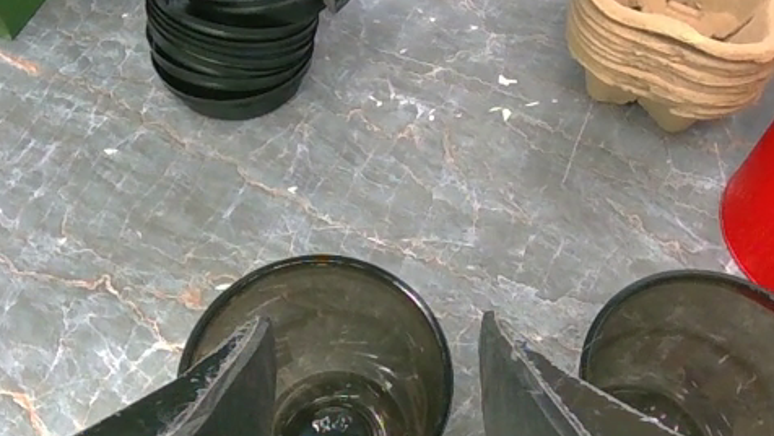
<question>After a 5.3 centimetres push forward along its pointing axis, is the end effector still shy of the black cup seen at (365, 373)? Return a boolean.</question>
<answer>True</answer>
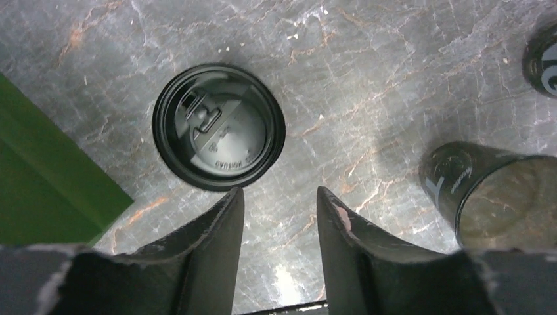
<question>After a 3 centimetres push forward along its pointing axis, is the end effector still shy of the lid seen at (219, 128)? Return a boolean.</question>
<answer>True</answer>
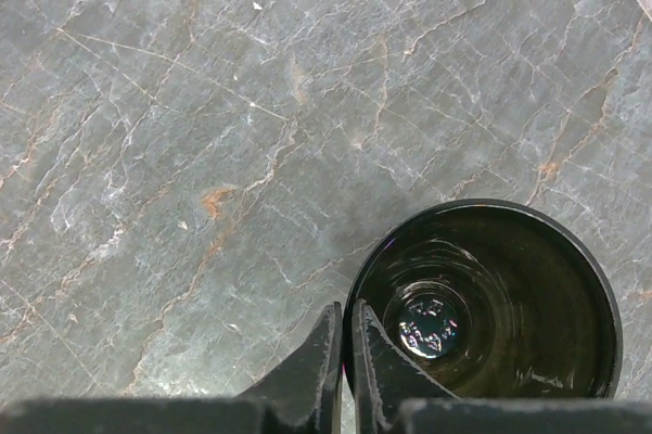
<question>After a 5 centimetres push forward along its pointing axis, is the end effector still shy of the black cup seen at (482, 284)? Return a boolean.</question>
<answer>False</answer>
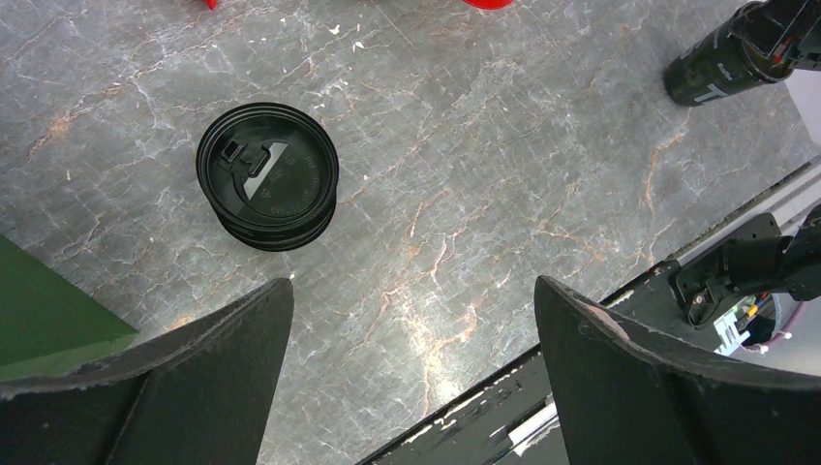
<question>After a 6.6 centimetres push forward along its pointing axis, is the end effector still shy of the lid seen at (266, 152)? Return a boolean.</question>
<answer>True</answer>
